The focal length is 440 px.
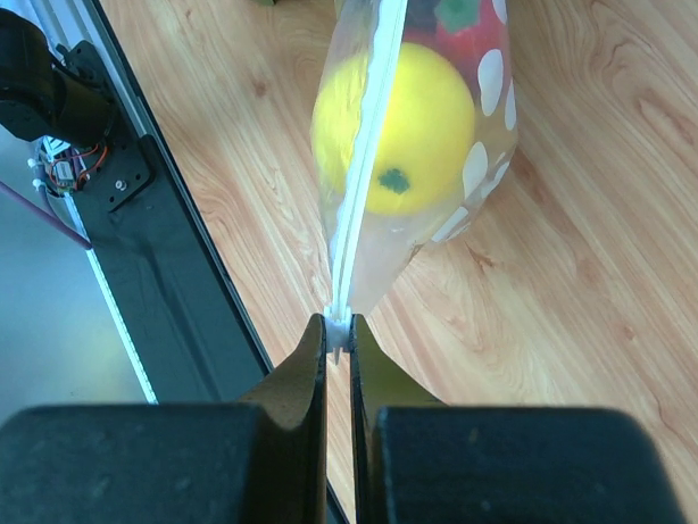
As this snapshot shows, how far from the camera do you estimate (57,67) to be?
0.443m

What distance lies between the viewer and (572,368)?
0.317m

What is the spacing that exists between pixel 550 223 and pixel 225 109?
0.317 meters

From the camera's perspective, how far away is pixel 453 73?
0.186m

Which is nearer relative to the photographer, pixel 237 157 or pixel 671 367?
pixel 671 367

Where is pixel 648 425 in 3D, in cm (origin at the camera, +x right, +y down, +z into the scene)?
(20.5, 11.2, 29.9)

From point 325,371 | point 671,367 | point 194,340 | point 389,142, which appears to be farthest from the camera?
point 194,340

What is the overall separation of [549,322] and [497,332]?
3.8cm

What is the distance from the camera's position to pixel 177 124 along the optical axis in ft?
1.484

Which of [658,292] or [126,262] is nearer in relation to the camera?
[658,292]

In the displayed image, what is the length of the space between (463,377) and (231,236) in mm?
244

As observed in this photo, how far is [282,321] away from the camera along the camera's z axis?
397mm

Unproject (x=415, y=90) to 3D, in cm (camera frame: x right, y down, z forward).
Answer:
(2.7, -7.0, 18.0)

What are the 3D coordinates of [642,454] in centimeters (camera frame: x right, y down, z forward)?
(2.1, 1.4, 3.1)

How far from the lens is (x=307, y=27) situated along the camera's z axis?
410 mm

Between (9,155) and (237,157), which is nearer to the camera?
(237,157)

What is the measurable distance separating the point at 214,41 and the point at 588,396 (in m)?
0.464

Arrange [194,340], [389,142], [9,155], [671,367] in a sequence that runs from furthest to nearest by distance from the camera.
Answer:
[9,155] > [194,340] > [671,367] > [389,142]

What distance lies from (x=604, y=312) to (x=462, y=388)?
117 millimetres

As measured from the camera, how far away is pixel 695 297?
295mm

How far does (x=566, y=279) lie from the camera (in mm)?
322

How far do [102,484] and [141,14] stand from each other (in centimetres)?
57.6

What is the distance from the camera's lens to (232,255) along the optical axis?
41.9cm
